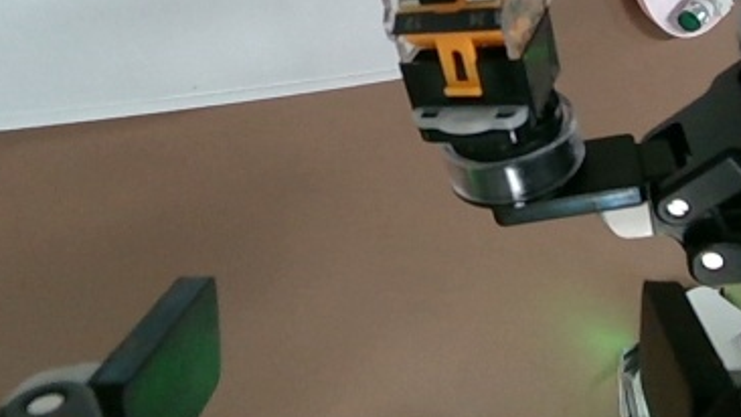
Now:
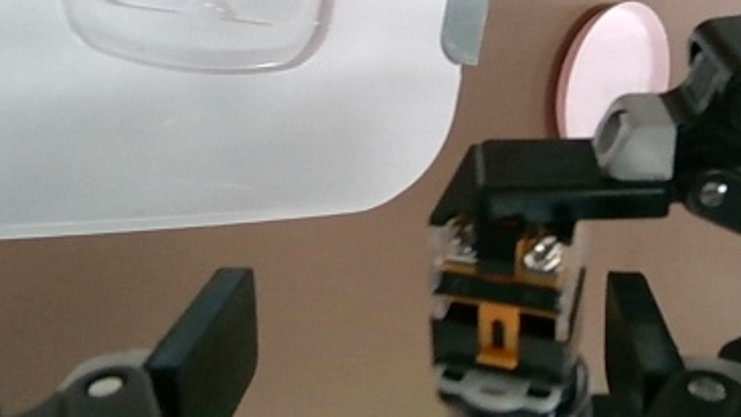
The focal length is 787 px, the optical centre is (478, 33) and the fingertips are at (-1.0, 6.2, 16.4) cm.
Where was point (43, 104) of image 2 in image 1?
out of view
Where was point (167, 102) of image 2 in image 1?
out of view
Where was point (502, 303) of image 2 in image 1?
[454, 32]
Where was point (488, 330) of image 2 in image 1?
[450, 64]
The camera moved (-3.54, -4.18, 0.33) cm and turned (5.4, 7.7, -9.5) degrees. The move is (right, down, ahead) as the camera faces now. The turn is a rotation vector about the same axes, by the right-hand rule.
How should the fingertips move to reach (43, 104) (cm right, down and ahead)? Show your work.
In image 1: out of view, so can't triangulate
Depth by eye: about 29.3 cm
Right of the camera = (x - centre x) * depth / focal length = (43 - 478) * 29.3 / 787 = -16.2 cm
Down from the camera = (y - centre y) * depth / focal length = (104 - 33) * 29.3 / 787 = 2.6 cm
From the fingertips = (right, down, depth) - fingertips = (-16.2, 2.6, 29.3) - (-1.0, 6.2, 16.4) = (-15.2, -3.6, 12.9) cm
Between the fingers? no
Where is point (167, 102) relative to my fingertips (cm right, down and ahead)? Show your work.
In image 1: out of view, so can't triangulate
Depth by eye: about 32.8 cm
Right of the camera = (x - centre x) * depth / focal length = (167 - 478) * 32.8 / 787 = -13.0 cm
Down from the camera = (y - centre y) * depth / focal length = (102 - 33) * 32.8 / 787 = 2.9 cm
From the fingertips = (right, down, depth) - fingertips = (-13.0, 2.9, 32.8) - (-1.0, 6.2, 16.4) = (-12.0, -3.3, 16.4) cm
Between the fingers? no
